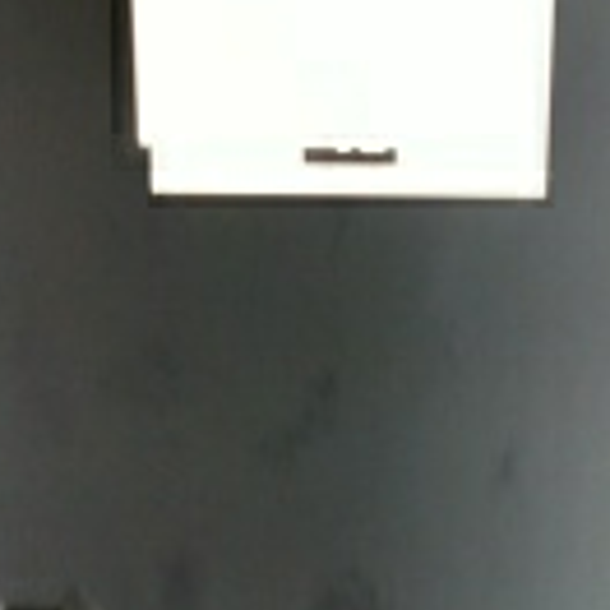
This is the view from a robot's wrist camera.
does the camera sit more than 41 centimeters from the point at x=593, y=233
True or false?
false

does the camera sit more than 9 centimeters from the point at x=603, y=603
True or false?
true

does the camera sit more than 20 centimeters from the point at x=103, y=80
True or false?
false

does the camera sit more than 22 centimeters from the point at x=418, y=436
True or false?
false

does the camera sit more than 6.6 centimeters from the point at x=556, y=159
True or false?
true

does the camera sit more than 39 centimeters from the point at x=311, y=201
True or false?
false

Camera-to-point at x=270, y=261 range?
17.3 centimeters

